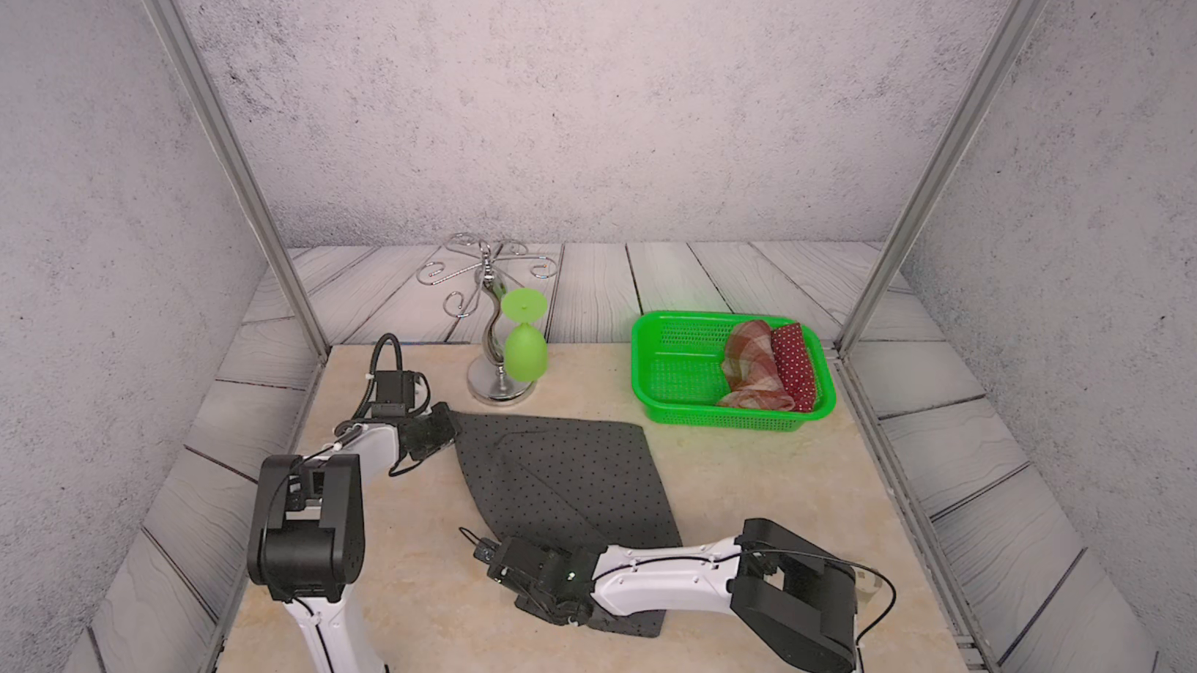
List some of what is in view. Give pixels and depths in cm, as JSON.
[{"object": "brown plaid rolled skirt", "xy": [750, 365], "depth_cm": 106.2}, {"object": "green plastic basket", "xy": [678, 377], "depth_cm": 117.9}, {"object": "green plastic wine glass", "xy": [527, 353], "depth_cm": 101.2}, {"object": "red dotted rolled skirt", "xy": [792, 365], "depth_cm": 107.1}, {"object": "silver wire glass rack", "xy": [490, 383], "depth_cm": 116.7}]
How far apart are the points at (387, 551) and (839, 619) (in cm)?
70.0
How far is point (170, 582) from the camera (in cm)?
78.3
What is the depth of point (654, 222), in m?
1.048
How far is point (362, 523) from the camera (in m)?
0.568
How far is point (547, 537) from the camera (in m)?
0.898
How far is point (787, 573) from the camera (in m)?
0.540
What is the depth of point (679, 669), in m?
0.811
